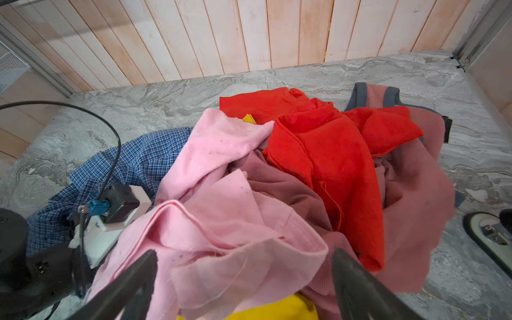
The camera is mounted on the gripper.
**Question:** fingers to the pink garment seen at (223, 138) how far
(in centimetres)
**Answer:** 16.8 centimetres

